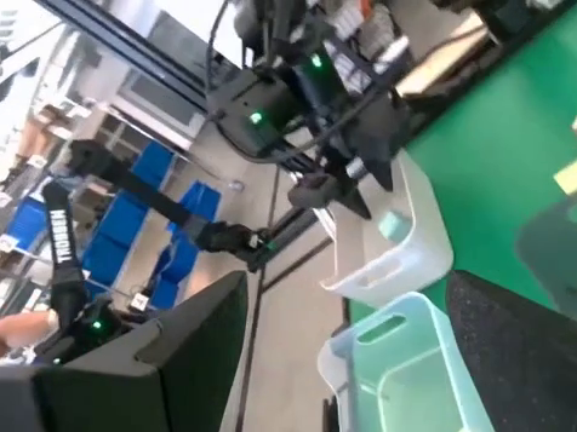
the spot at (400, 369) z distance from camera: 0.40 metres
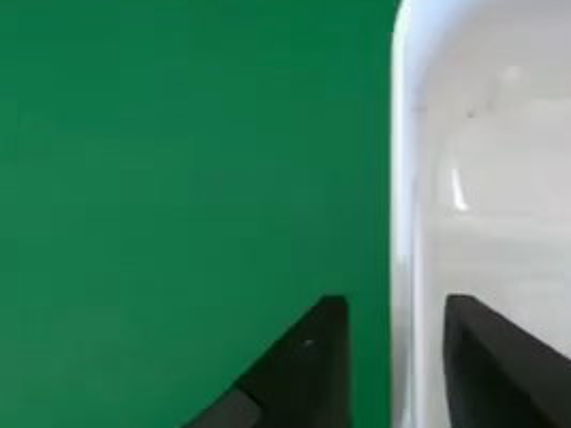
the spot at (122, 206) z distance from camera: 0.20 metres
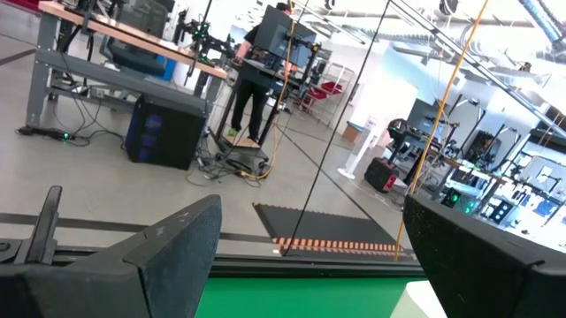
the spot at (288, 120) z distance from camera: 5.16 metres
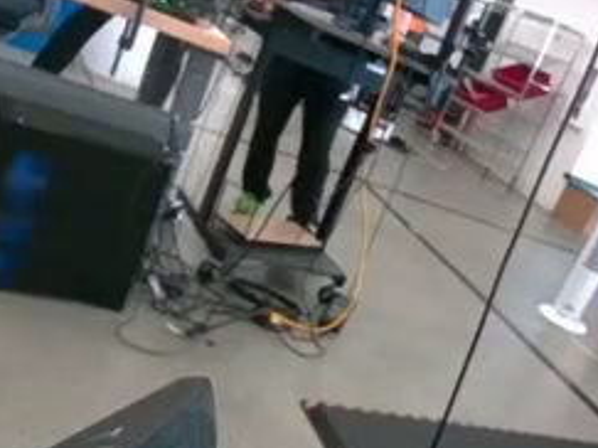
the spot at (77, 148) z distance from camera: 2.19 metres
